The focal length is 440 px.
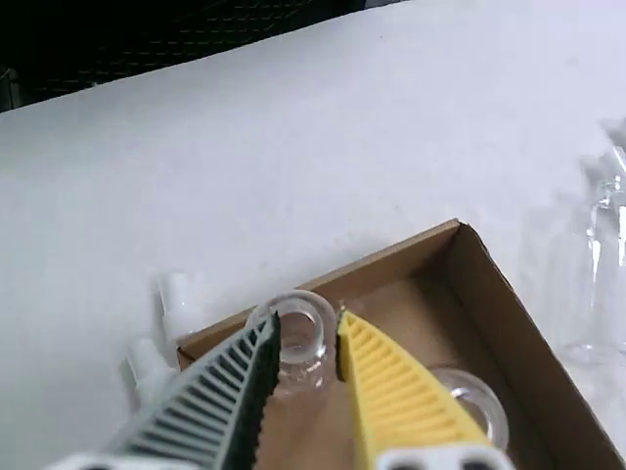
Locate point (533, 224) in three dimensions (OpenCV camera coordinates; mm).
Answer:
(139, -4, 269)

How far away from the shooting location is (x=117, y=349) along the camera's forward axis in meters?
0.24

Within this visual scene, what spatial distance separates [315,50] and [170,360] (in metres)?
0.22

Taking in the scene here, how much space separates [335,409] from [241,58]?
22.6 centimetres

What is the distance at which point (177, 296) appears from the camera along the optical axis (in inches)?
9.34

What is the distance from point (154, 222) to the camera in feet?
0.86

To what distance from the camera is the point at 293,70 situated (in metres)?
0.30

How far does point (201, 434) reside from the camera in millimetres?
86

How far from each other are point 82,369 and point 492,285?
0.21m

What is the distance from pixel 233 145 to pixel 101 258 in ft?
0.34

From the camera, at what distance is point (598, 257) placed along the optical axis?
26.4 cm

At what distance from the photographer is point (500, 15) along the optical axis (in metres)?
0.32

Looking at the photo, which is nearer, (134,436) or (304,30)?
(134,436)

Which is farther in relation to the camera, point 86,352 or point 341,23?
point 341,23

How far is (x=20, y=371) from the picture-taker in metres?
0.23

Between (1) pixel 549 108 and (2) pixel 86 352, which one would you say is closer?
(2) pixel 86 352

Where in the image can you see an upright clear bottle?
(293, 332)

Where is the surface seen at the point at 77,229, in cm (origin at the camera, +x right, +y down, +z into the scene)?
(-13.1, -0.1, 25.9)
